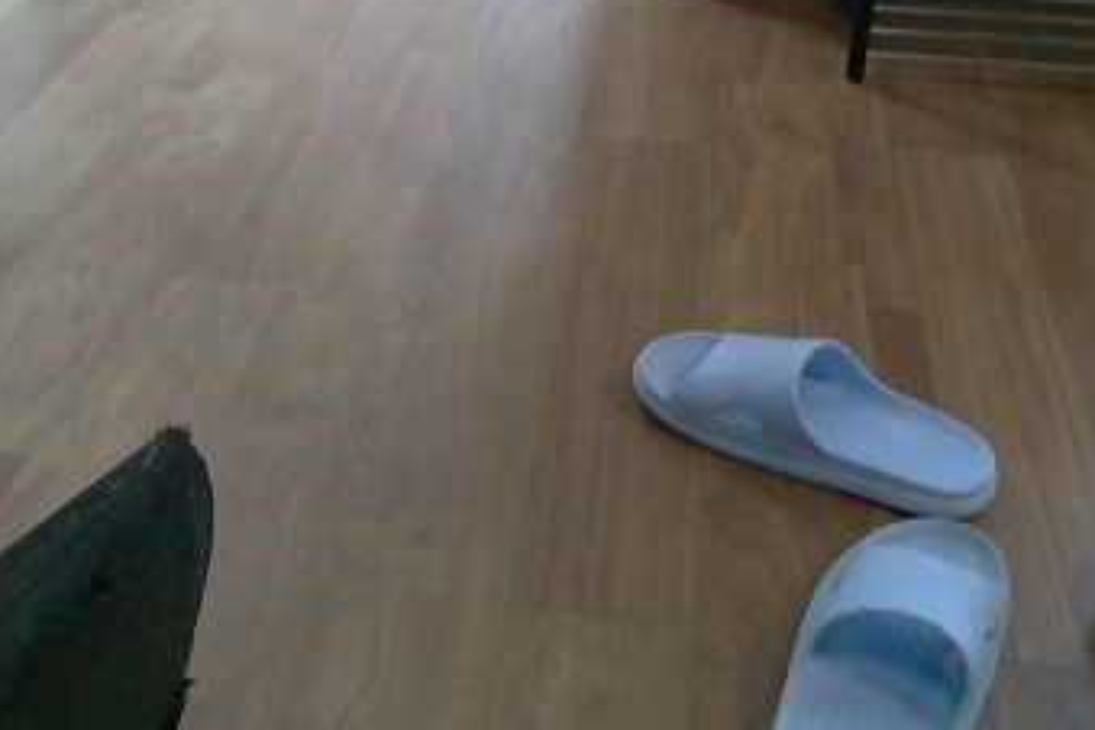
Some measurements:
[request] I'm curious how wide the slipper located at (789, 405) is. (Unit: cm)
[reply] 8.6 centimetres
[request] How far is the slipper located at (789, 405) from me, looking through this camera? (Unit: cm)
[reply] The depth is 76.3 centimetres.
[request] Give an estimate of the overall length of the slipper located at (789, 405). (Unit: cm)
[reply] I'd put the slipper located at (789, 405) at 22.5 centimetres.
